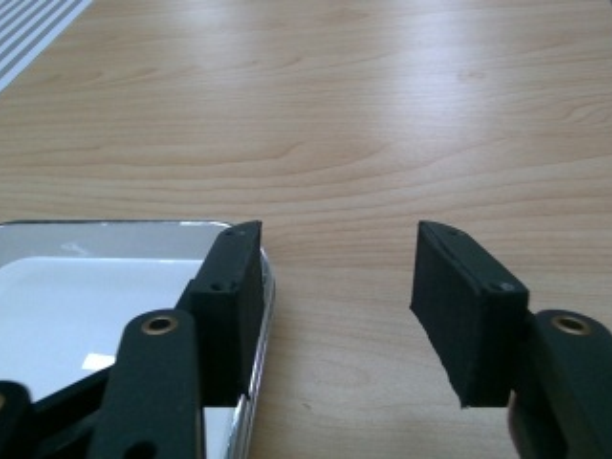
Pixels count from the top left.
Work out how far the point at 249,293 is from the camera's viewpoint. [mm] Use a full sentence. The point at 249,293 appears at a camera distance of 83 mm.
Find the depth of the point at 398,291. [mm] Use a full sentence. The z-distance from the camera to the point at 398,291 is 172 mm.
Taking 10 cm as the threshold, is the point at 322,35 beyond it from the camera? Yes.
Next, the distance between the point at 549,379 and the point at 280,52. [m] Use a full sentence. Taking depth into account, the point at 549,379 and the point at 280,52 are 0.303 m apart.
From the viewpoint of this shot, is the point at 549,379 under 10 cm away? Yes.
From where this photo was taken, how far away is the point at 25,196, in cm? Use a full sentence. From where the picture was taken, the point at 25,196 is about 25.1 cm away.
